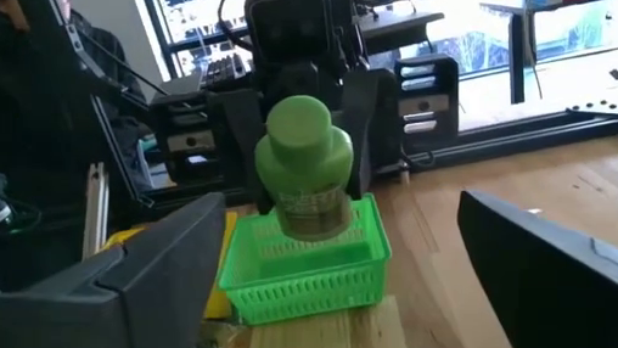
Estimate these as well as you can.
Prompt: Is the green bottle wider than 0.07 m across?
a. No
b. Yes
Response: a

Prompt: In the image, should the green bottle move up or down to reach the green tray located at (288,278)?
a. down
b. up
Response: a

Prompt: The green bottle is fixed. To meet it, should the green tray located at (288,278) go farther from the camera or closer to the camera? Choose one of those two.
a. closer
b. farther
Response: a

